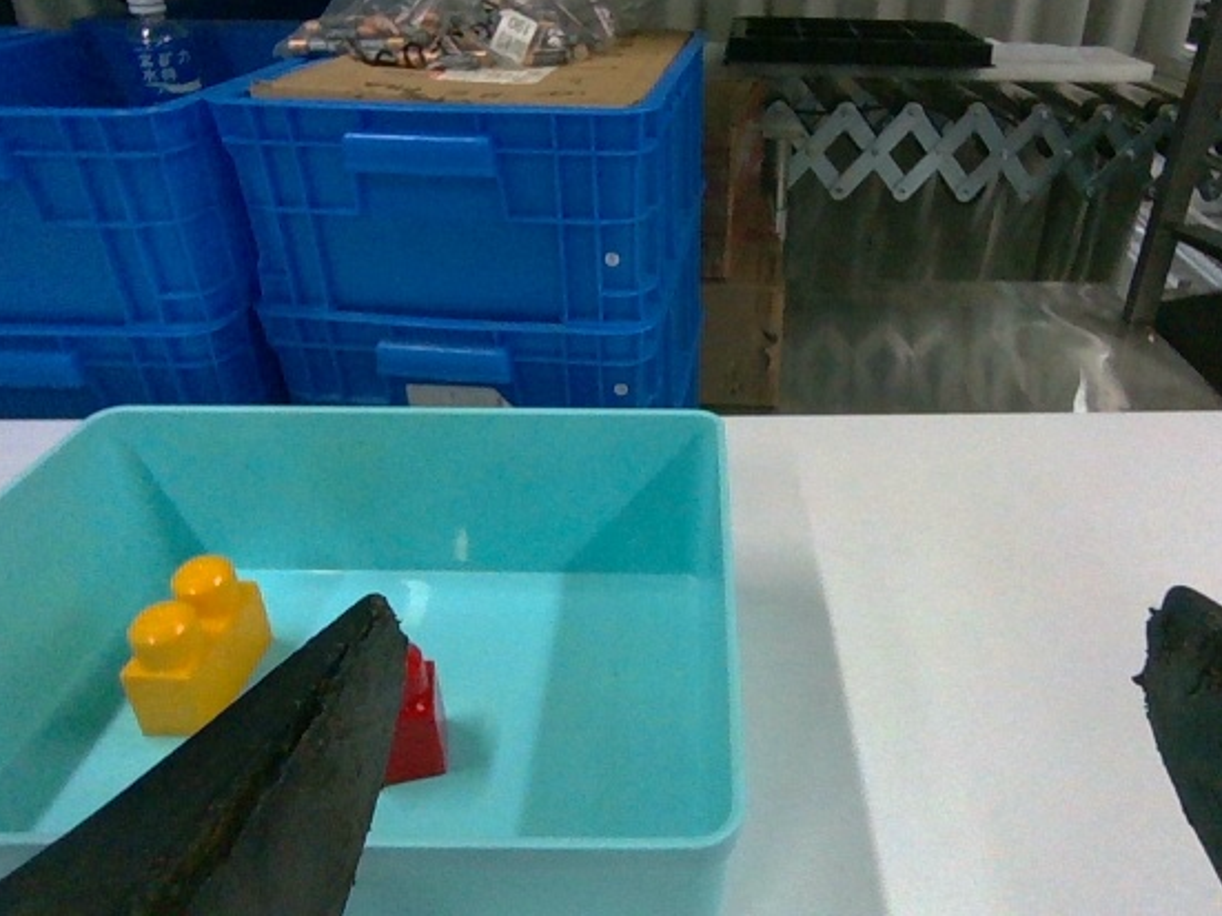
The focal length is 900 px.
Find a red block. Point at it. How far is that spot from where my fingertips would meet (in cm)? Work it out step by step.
Where the fingertips would meet: at (764, 607), depth: about 10.1 cm
Red block: at (420, 733), depth: about 35.6 cm
Forward = object depth - fingertip depth = 35.6 - 10.1 = 25.5 cm
Right of the fingertips: about -11.4 cm
Down from the fingertips: about 10.8 cm
Distance = sqrt(forward^2 + right^2 + down^2) = sqrt(25.5^2 + (-11.4)^2 + 10.8^2) = 29.9 cm
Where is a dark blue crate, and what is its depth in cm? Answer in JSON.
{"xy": [469, 211], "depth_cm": 63.0}
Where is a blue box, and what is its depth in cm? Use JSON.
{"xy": [548, 551], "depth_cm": 47.6}
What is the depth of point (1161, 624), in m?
0.099
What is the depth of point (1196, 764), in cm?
9.1
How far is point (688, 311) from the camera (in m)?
0.892
